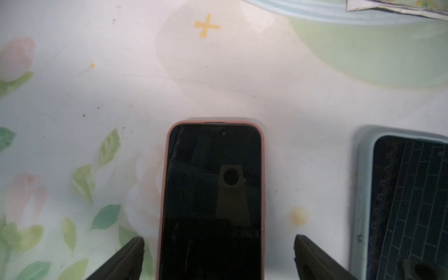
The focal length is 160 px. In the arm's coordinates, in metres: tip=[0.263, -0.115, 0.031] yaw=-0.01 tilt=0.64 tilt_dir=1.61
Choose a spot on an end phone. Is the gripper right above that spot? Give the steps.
End phone: at (213, 194)
Spot straight below the gripper: (219, 229)
Gap right in the picture ≈ -0.005 m
Gap up in the picture ≈ 0.023 m
Picture right, in the arm's axes = (cos(yaw), sin(yaw)) = (cos(-0.01), sin(-0.01)) = (1.000, -0.010)
Picture up, in the arm's axes = (-sin(yaw), cos(yaw)) = (0.010, 1.000)
Move = gap right * picture right + gap up * picture up = -0.005 * (1.000, -0.010) + 0.023 * (0.010, 1.000) = (-0.005, 0.023) m
Goal = tip + move = (0.263, -0.115) + (-0.005, 0.023) = (0.258, -0.092) m
Length of the move = sqrt((-0.005)^2 + 0.023^2) = 0.024 m
Lined up (within 0.02 m)? 0.024 >= 0.02, so no
